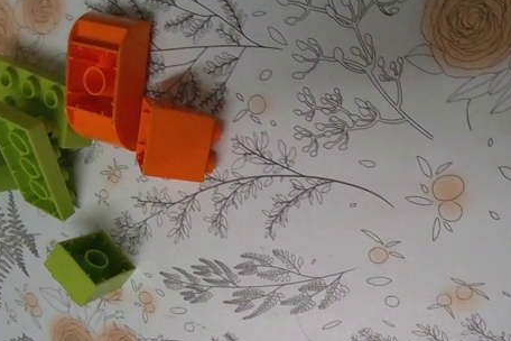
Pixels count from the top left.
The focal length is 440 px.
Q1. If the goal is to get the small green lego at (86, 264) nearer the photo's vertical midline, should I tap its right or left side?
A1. left

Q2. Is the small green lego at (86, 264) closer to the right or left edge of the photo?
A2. left

